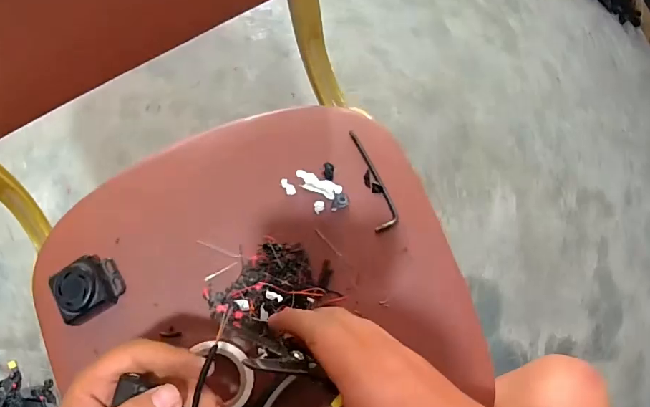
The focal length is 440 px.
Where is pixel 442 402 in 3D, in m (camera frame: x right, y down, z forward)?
(0.071, 0.105, 0.223)

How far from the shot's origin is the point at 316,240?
38.1 cm

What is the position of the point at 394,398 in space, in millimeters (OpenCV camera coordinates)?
(42, 100, 219)

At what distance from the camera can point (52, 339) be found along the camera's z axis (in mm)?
341

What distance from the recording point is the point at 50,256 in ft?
1.183

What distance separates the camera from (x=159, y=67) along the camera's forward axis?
93.1 centimetres

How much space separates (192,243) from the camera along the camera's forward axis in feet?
1.221

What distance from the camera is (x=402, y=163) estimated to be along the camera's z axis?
40.7cm

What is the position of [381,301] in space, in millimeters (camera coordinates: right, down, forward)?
(49, 80, 367)

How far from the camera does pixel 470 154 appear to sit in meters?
0.942

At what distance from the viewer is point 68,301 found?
12.53 inches

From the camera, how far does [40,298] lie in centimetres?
35.2

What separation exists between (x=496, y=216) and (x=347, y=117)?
604mm
